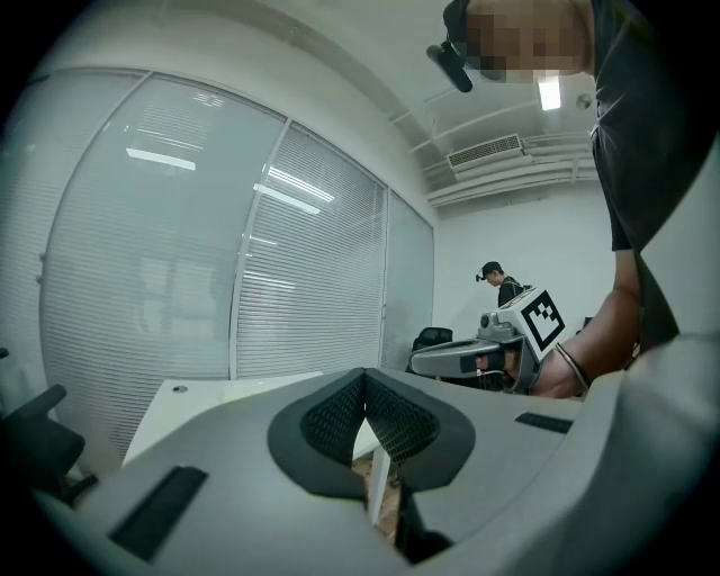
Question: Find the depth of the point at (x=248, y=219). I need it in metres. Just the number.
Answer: 0.714

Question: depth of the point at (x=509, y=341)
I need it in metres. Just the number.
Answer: 0.144

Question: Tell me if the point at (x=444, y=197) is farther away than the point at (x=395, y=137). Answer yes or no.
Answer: yes

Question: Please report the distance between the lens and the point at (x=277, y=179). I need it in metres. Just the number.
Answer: 0.812

